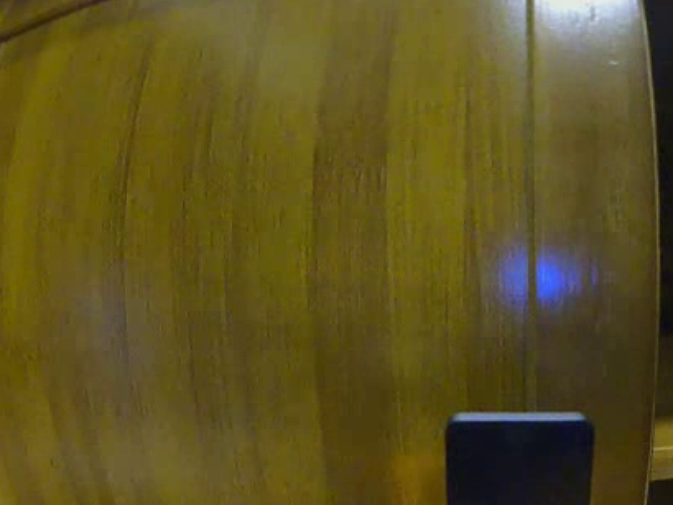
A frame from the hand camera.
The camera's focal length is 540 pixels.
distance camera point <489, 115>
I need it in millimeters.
About 129 mm.

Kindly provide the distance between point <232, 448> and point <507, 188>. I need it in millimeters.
About 112 mm.

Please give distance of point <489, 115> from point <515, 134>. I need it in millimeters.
About 9 mm.

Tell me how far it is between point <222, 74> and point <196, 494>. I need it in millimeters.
About 142 mm.

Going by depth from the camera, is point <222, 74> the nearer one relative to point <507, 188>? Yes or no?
No.

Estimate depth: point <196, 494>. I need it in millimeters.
About 147 mm.

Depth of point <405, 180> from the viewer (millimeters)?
About 134 mm.

